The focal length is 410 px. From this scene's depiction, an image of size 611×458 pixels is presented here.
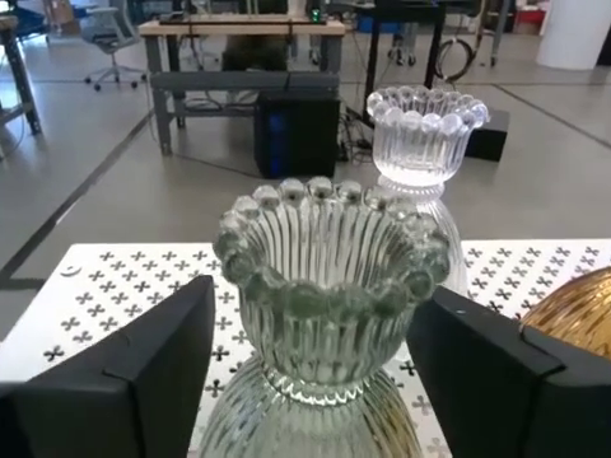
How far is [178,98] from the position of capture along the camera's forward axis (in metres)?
2.857

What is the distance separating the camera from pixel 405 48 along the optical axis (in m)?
4.987

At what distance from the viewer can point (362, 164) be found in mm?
2775

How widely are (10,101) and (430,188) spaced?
3742mm

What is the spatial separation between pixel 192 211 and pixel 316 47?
1.461 meters

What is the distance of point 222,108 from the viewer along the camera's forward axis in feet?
9.043

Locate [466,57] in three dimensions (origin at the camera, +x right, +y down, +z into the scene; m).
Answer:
(1.052, -1.124, 2.759)

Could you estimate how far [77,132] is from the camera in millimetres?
3108

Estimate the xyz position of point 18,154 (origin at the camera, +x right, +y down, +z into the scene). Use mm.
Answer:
(-1994, -518, 2719)

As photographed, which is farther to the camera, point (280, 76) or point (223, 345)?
point (280, 76)

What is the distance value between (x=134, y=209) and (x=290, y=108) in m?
1.034

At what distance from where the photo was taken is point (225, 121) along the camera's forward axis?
11.183 ft

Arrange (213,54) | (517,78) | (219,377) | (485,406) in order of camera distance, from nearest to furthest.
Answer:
(485,406)
(219,377)
(213,54)
(517,78)

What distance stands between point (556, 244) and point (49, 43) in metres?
6.228

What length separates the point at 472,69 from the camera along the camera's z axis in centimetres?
503.9

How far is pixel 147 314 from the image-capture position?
8.0 cm

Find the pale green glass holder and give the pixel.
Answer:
(317, 299)

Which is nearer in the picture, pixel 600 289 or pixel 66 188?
pixel 600 289
